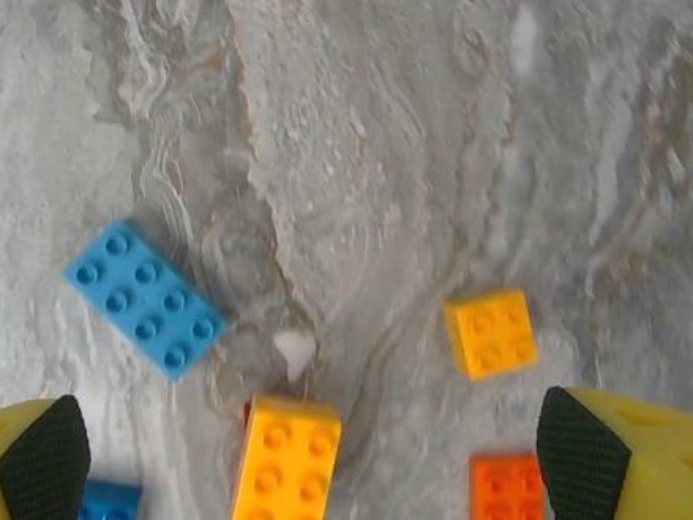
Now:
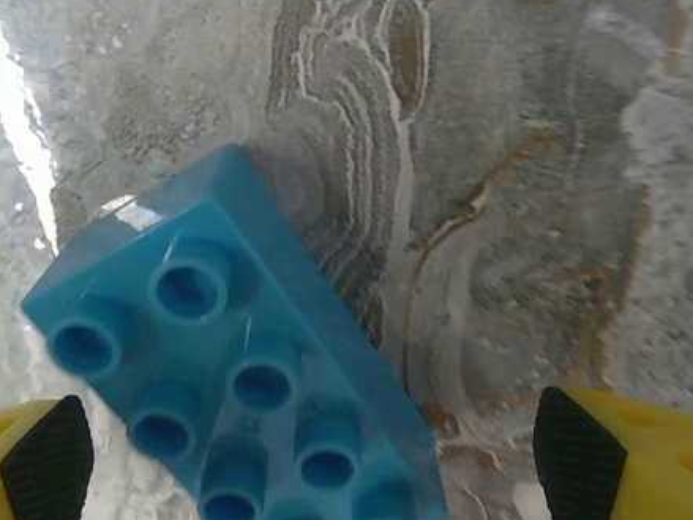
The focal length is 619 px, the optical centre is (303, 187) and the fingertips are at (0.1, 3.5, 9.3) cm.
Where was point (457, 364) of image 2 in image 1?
[228, 284]
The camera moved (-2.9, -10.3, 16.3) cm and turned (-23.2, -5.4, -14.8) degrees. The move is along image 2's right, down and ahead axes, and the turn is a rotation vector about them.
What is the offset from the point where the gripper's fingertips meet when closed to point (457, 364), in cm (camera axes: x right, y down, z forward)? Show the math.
In image 1: (228, 284)
Lens distortion: small
Corrected for the turn = (228, 284) rotated by (23.2, 5.4, 14.8) degrees = (296, 17)
Shift in y = 17 − 364 = -347 px
Pixels from centre = 17 − 187 = -170 px
Depth = (focal length × move down − pixels from centre × move ahead) / shift = (619 × (-10.3) − (-170) × 16.3) / (-347) = (-6375.7 − (-2771)) / (-347) = -3604.7 / (-347) = 10.4 cm
Right of the camera = (x − centre x) × depth / focal length = (457 − 303) × 10.4 / 619 = 2.6 cm
Down from the camera = (y − centre y) × depth / focal length = (364 − 187) × 10.4 / 619 = 3.0 cm
From the fingertips = (right, down, depth) − fingertips = (2.6, 3.0, 10.4) − (0.1, 3.5, 9.3) = (2.5, -0.5, 1.1) cm
Is that point where the fingertips would close? maybe
